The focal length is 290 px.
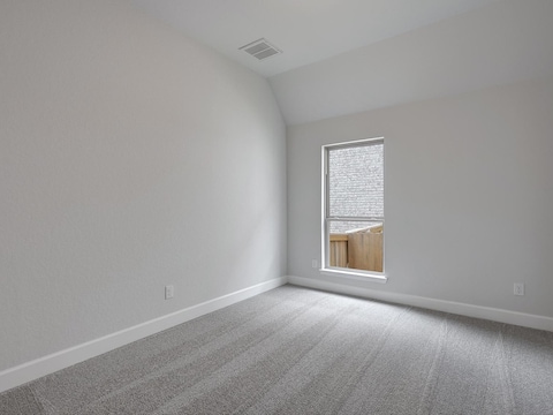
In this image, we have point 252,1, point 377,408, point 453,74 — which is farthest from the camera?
point 453,74

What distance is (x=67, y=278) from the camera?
2042mm

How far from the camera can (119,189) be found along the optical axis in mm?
2333

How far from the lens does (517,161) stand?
271cm

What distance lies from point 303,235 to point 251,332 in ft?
5.90

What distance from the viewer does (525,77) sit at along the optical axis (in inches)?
105

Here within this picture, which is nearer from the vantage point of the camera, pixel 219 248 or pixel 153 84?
pixel 153 84

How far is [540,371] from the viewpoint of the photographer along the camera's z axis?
1938 millimetres

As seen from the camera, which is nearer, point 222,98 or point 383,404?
point 383,404

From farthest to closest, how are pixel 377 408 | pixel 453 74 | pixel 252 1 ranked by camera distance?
pixel 453 74 > pixel 252 1 > pixel 377 408

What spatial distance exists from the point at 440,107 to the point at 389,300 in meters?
2.21

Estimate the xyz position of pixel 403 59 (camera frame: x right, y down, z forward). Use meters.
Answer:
(1.30, -1.51, 2.96)

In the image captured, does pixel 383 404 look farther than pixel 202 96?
No

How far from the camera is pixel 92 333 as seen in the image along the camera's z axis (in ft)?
7.11

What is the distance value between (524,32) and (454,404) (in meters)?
2.91

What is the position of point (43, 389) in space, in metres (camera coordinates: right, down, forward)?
(-1.44, 1.12, 1.77)

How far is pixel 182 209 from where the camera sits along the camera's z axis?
9.26 feet

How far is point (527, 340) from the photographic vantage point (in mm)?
2389

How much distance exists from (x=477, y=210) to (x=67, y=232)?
3.61 meters

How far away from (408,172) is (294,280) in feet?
6.91

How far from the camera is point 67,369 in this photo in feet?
6.53

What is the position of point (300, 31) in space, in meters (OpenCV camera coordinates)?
(0.22, -1.67, 2.75)

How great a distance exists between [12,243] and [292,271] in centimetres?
315
